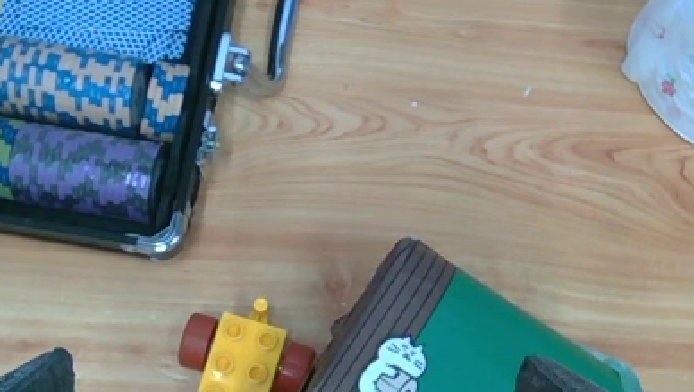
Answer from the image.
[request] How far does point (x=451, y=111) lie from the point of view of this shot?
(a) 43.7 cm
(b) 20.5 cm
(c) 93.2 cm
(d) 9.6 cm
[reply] (a)
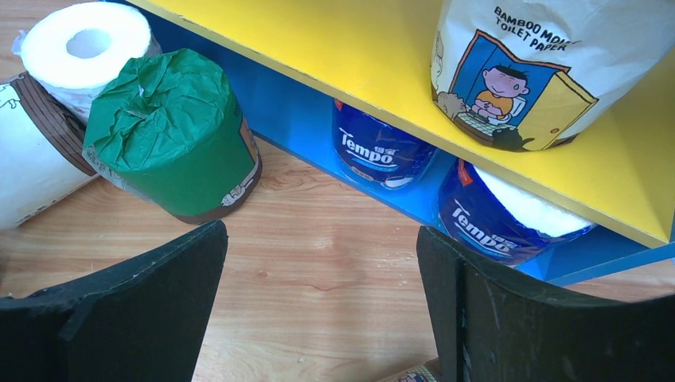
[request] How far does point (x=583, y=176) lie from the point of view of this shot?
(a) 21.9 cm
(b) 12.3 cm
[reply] (a)
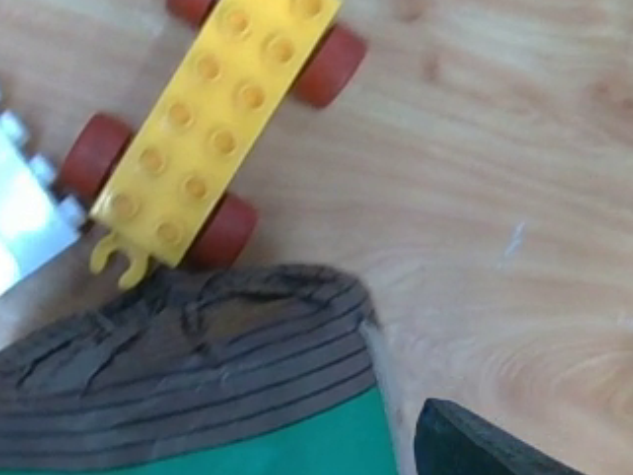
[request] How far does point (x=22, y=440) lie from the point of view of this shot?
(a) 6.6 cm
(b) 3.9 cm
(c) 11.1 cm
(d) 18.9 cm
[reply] (d)
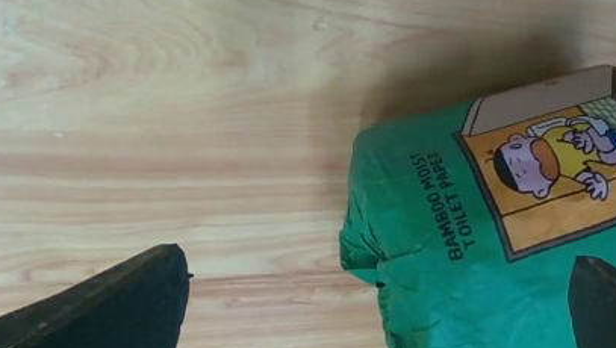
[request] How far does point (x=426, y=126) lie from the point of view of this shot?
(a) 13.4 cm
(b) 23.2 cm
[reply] (b)
